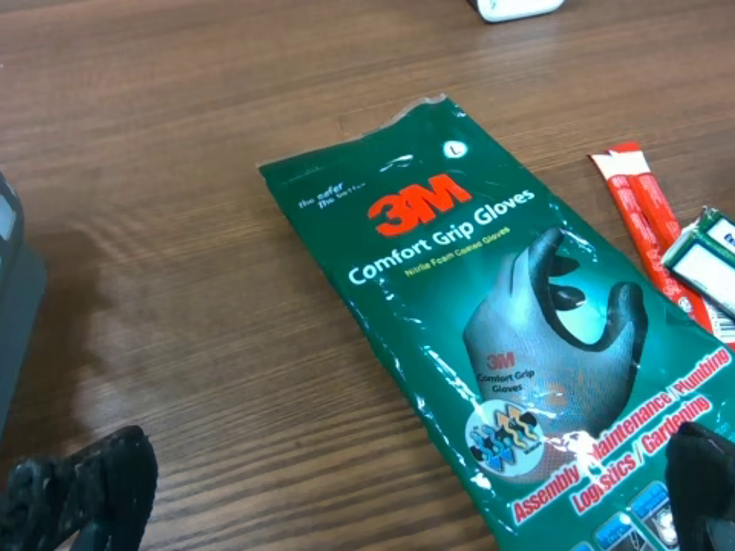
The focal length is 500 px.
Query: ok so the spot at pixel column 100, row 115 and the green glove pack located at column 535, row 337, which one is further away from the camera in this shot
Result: the spot at pixel column 100, row 115
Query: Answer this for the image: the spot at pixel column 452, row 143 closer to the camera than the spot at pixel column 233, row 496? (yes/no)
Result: no
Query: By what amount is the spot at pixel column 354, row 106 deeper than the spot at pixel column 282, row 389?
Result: 5.3 in
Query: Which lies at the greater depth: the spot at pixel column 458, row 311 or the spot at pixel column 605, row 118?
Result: the spot at pixel column 605, row 118
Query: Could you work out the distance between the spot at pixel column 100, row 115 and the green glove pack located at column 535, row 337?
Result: 14.0 in
